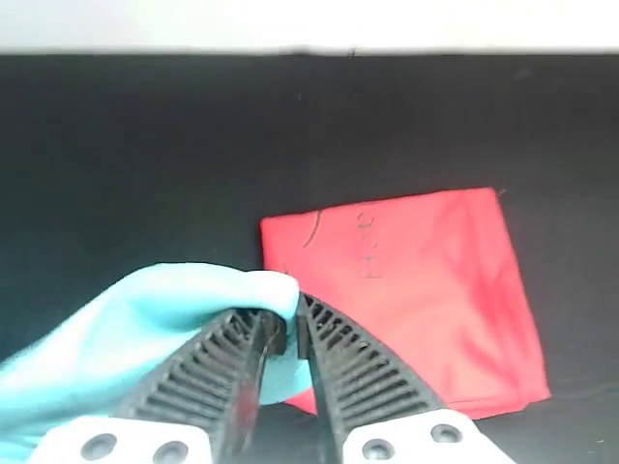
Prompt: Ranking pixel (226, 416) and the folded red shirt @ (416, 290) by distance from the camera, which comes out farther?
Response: the folded red shirt @ (416, 290)

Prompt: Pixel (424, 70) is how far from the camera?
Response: 390 millimeters

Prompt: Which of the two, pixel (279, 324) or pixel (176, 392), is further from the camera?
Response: pixel (279, 324)

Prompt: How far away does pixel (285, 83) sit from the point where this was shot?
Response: 377 millimeters

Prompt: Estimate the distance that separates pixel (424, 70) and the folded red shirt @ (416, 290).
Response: 209 millimeters

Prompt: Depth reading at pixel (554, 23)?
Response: 382 millimeters

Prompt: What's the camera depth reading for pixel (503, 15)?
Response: 369 millimeters

